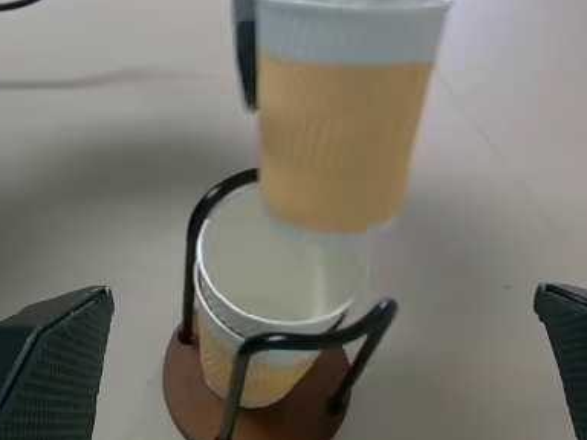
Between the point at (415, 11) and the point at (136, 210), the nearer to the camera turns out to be the point at (415, 11).
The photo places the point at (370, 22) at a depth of 18 cm.
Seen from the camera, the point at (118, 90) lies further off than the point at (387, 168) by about 23 cm.
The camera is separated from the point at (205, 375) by 31 cm.
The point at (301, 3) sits 18 cm from the camera.
